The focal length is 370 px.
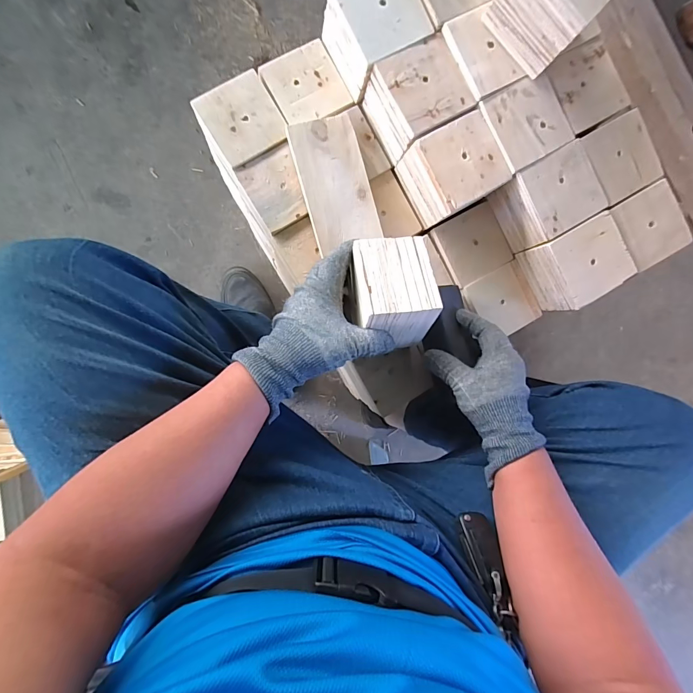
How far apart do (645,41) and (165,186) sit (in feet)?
3.48

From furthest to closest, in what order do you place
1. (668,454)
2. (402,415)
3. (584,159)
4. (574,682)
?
(402,415) → (584,159) → (668,454) → (574,682)

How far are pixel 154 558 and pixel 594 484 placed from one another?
43.5cm

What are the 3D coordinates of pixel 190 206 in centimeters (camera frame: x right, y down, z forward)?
(-32.3, -28.9, 75.6)

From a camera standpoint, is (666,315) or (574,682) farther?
(666,315)

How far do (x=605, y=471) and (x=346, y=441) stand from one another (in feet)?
1.62

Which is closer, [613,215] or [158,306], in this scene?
[158,306]

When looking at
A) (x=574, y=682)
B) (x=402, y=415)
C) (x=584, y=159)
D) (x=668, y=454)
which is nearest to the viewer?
(x=574, y=682)

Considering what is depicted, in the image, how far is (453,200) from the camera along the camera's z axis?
1.399 ft

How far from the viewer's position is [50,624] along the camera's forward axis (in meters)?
0.20

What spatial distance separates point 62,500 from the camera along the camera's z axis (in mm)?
252

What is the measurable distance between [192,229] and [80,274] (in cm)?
48.1

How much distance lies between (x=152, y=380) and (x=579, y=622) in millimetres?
420

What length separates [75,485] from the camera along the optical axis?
0.26 meters

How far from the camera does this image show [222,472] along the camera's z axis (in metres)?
0.31

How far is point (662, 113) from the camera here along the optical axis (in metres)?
0.81

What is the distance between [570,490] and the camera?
1.341ft

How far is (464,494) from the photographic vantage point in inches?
16.50

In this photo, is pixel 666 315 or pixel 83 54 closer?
pixel 83 54

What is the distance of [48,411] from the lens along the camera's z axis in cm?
30.1

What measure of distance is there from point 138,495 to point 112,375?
11.1 centimetres

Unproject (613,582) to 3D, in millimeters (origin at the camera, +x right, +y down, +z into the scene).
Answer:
(236, 209, 323)

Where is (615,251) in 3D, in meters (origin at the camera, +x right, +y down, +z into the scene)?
(0.336, -0.118, 0.456)
